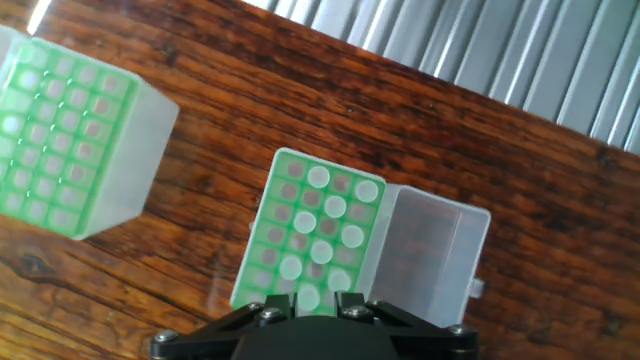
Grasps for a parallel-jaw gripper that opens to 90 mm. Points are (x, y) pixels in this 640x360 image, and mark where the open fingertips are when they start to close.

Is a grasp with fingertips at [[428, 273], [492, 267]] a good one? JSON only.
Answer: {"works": true}

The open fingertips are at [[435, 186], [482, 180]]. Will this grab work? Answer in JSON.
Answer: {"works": false, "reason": "misses"}

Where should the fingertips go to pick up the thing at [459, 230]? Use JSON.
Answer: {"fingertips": [[446, 254], [485, 246]]}

